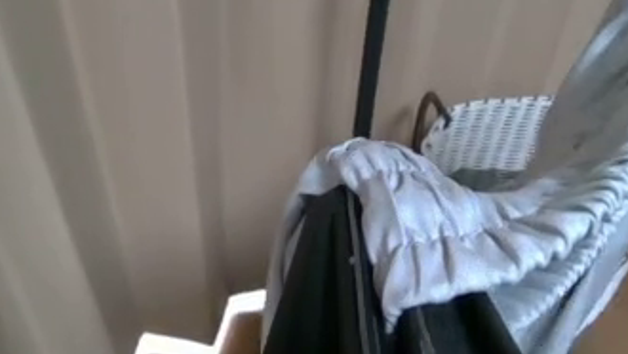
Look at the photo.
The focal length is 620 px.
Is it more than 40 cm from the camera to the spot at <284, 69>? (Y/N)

Y.

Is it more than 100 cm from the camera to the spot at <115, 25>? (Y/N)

N.

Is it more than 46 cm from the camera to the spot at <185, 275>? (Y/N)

Y.

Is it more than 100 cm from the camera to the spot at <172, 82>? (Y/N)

N.

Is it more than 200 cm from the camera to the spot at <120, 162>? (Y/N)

N.

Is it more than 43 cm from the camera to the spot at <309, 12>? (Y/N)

Y.

